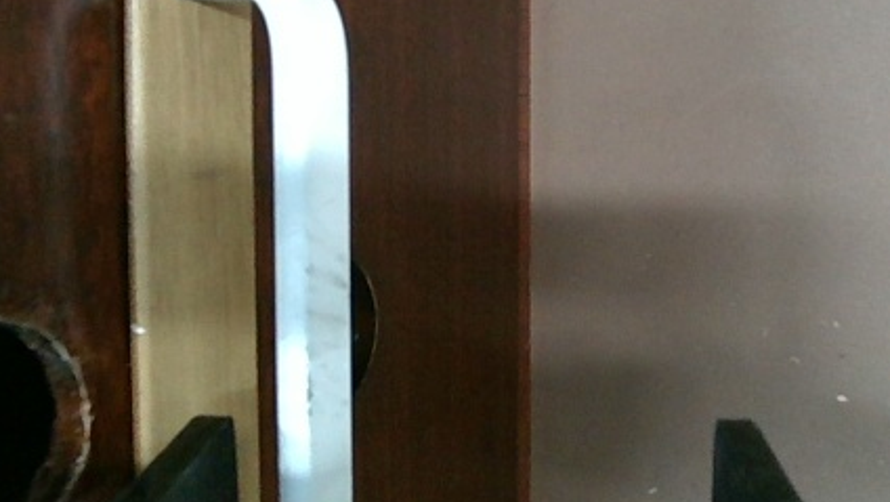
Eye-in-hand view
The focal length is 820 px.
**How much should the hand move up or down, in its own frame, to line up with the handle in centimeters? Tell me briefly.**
7.4 cm up relative to the gripper axis.

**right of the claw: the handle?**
no

